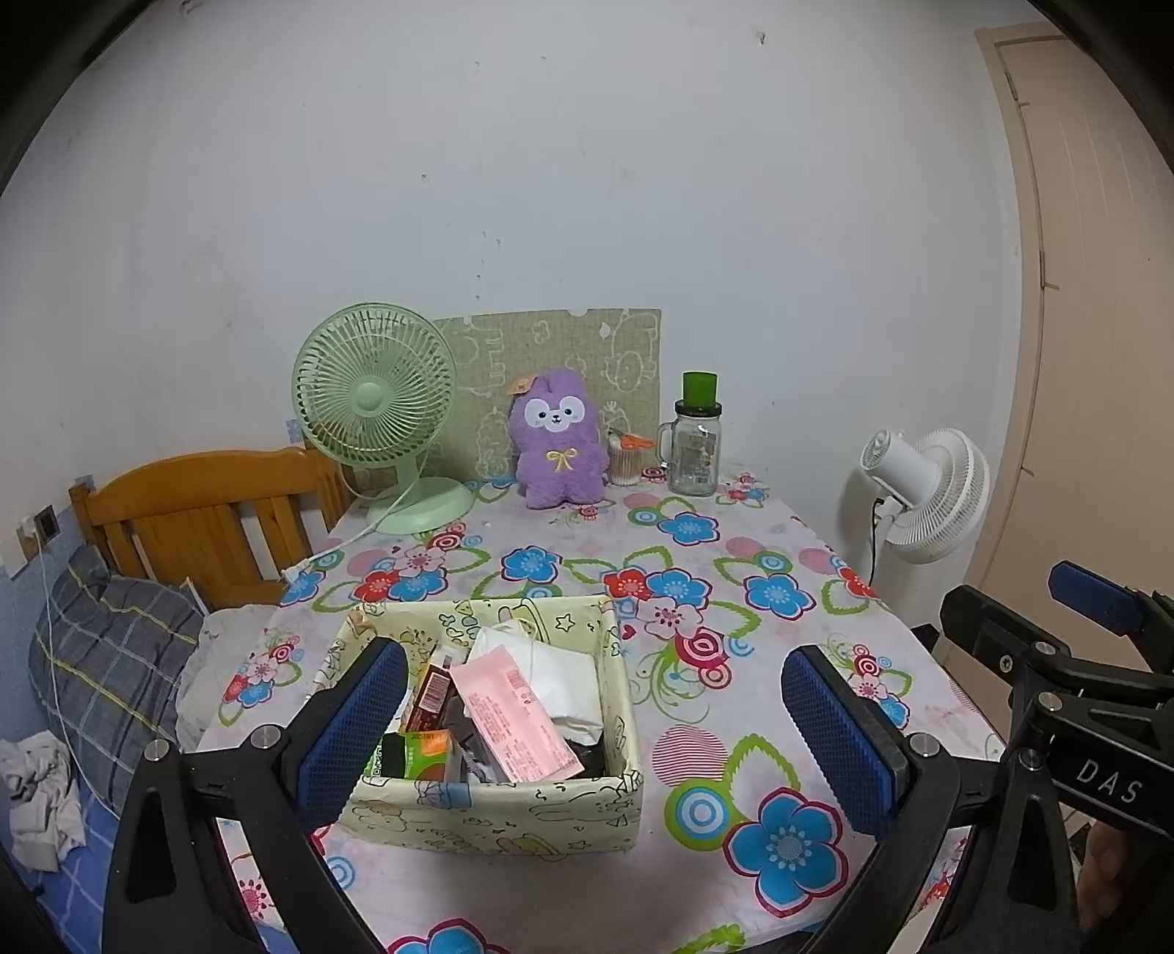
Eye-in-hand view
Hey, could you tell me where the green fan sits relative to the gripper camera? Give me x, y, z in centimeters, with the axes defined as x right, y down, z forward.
-25.5, -17.0, 47.4
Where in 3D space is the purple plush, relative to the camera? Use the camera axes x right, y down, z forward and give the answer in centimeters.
-5.9, -13.9, 66.3
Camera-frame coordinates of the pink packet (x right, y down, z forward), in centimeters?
-4.8, 11.4, 23.6
